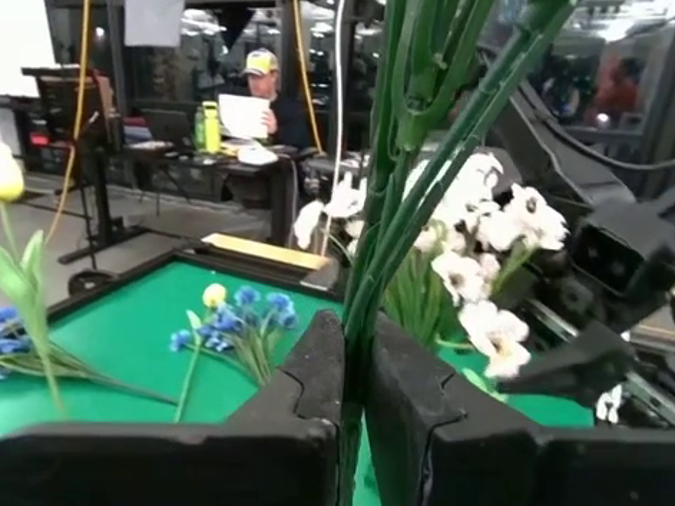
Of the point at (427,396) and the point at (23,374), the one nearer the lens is the point at (427,396).
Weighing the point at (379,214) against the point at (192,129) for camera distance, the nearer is the point at (379,214).
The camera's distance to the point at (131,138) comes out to 2.506 m.
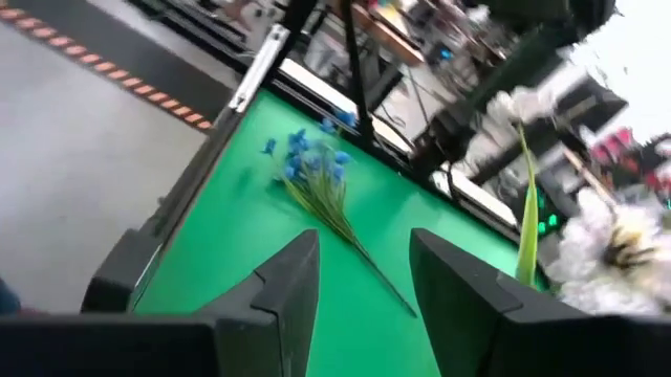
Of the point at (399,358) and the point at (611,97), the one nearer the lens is the point at (399,358).
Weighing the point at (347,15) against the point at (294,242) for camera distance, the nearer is the point at (294,242).
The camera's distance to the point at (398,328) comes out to 0.406 m.
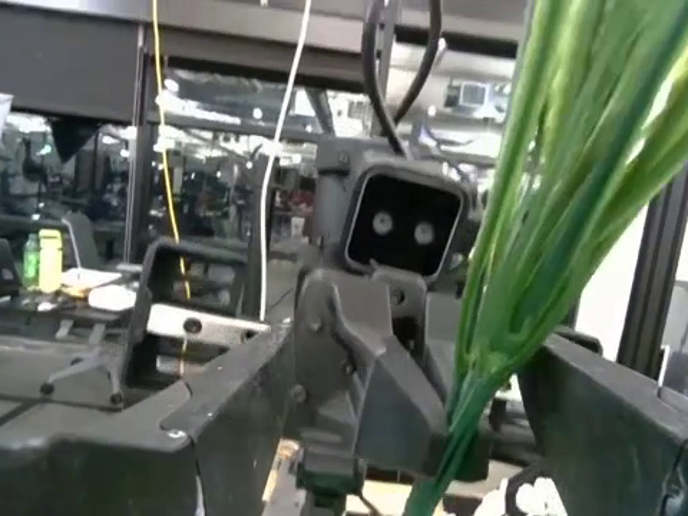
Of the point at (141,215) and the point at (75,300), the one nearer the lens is the point at (75,300).
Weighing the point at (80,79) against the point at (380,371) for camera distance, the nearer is the point at (380,371).
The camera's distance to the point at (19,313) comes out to 1.680 m.
